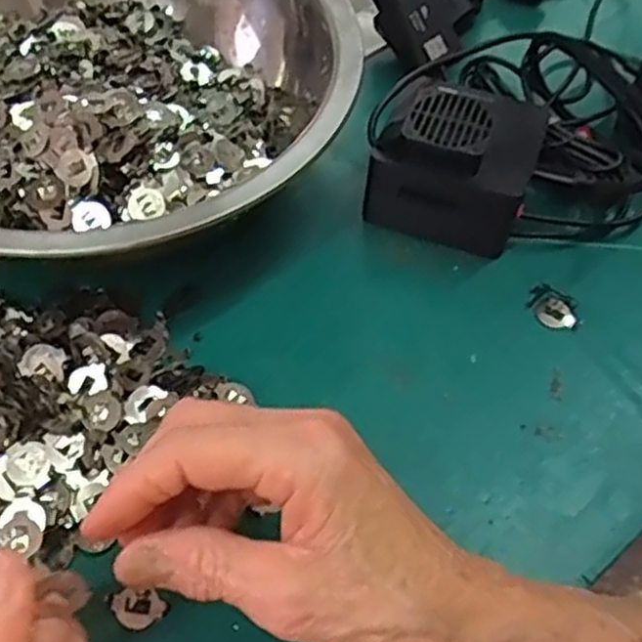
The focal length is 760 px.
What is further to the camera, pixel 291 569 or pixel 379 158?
pixel 379 158

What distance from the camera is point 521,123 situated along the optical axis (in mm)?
399

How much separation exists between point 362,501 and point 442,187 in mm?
197

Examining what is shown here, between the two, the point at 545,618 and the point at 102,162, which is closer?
the point at 545,618

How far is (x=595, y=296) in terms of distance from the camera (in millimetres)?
385

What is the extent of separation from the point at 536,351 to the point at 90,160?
225 mm

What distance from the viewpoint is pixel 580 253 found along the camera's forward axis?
40.2 cm

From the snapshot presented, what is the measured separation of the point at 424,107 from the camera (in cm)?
37.6

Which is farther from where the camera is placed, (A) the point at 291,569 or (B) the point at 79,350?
(B) the point at 79,350

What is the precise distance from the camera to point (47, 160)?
1.132ft

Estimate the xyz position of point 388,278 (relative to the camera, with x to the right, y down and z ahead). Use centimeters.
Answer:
(3.4, -2.2, 38.7)

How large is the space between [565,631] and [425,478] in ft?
0.301

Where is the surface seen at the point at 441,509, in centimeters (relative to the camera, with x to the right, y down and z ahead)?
(5.0, 7.8, 31.7)

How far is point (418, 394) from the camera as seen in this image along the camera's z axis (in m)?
0.349

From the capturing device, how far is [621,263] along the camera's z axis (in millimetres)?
403

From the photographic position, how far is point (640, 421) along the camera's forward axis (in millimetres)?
345

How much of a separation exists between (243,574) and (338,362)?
14.3 centimetres

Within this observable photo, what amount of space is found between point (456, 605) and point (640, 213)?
26.2cm

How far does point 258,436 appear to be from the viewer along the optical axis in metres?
0.224

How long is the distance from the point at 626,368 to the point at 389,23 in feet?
0.828

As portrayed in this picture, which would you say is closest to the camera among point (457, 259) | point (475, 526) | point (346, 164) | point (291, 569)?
point (291, 569)

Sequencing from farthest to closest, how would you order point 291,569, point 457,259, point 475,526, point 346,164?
1. point 346,164
2. point 457,259
3. point 475,526
4. point 291,569

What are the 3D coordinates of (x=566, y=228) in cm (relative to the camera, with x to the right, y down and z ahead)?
(12.6, -4.8, 40.3)
